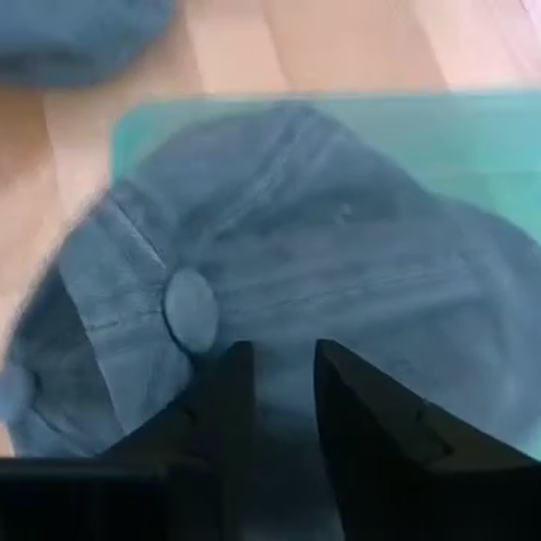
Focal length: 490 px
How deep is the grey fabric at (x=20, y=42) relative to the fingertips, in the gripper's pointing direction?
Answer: Roughly 15.9 cm.
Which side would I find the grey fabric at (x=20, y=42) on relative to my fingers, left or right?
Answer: For the grey fabric at (x=20, y=42), it's left.
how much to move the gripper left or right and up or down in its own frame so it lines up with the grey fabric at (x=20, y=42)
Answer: Move the gripper 11.8 cm left and 8.1 cm up.
